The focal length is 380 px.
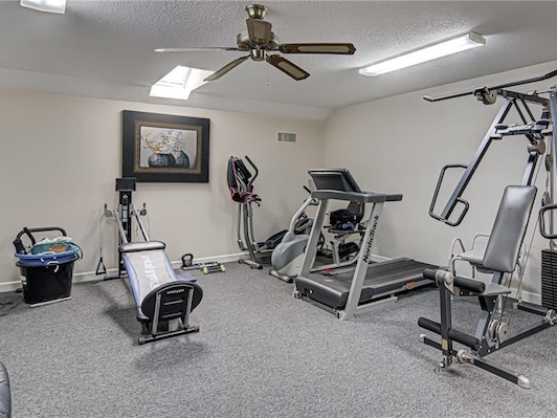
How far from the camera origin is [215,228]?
19.5ft

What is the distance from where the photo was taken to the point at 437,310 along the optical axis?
393cm

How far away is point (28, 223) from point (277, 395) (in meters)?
3.87

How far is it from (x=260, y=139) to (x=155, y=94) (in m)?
1.77

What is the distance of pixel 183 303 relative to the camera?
3.19 metres

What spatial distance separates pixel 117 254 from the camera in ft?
17.0

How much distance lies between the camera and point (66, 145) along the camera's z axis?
4.83 m

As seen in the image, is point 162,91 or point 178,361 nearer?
point 178,361

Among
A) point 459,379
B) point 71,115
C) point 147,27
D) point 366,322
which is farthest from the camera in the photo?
point 71,115

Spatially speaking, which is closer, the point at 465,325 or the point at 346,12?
the point at 346,12

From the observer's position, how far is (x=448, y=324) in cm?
267

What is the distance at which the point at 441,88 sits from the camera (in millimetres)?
4937

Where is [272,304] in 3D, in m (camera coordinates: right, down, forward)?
(-0.06, 1.03, 4.12)

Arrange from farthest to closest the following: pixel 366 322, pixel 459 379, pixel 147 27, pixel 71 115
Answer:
1. pixel 71 115
2. pixel 366 322
3. pixel 147 27
4. pixel 459 379

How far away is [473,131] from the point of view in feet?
15.2

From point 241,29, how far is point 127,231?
3.17 m

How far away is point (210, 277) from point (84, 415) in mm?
3011

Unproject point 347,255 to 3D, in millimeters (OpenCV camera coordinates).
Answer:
(1025, 688, 5679)

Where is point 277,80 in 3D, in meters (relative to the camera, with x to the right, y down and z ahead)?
(-0.01, -1.60, 4.75)

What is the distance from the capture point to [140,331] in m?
3.35

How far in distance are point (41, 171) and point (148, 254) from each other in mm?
2009

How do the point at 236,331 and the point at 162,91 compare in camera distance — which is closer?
the point at 236,331

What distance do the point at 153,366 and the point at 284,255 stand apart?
2545mm
